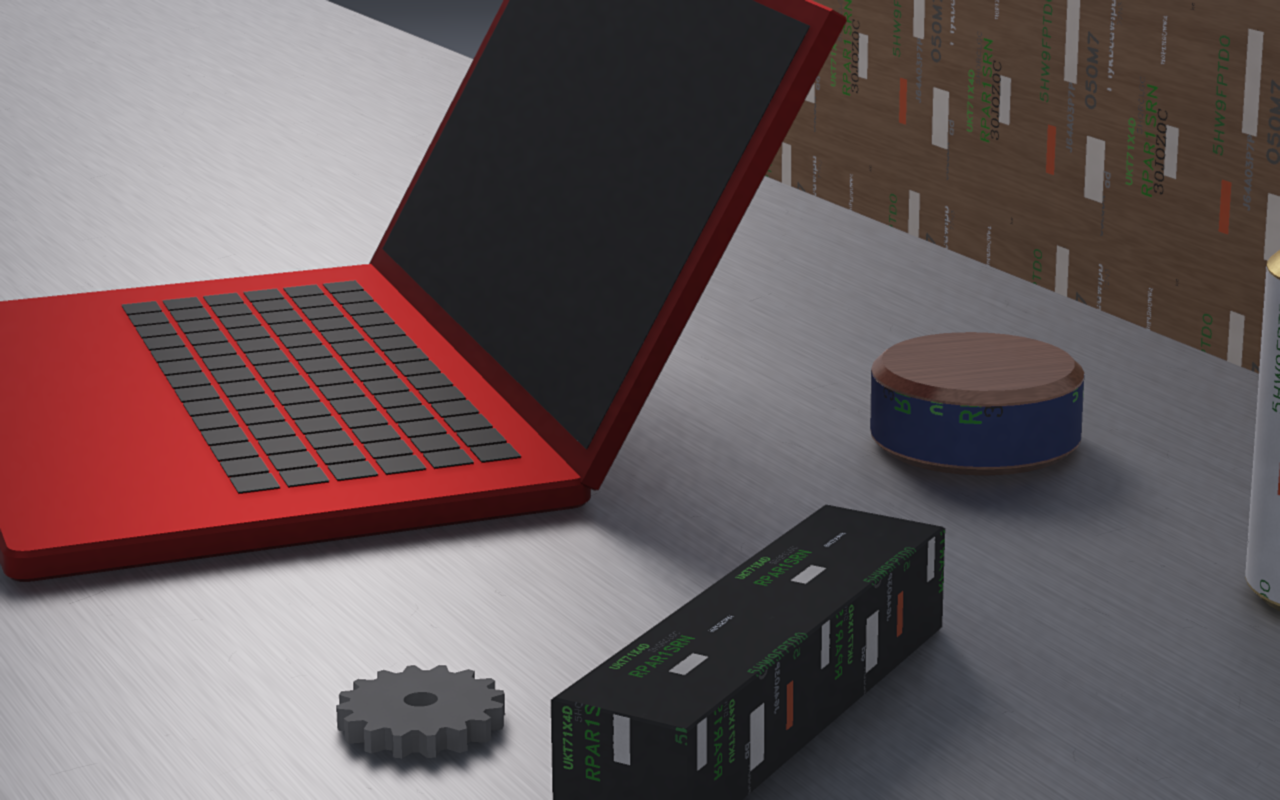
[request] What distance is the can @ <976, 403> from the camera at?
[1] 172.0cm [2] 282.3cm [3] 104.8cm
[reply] [3] 104.8cm
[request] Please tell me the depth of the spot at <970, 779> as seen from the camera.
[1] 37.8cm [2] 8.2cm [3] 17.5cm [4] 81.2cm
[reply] [4] 81.2cm
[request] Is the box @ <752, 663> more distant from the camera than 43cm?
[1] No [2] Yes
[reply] [2] Yes
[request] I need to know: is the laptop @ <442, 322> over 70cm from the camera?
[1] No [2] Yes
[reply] [2] Yes
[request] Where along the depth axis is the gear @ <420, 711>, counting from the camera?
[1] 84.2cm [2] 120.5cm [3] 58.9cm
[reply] [1] 84.2cm
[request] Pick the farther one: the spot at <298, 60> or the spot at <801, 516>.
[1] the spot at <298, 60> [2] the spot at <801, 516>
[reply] [1] the spot at <298, 60>
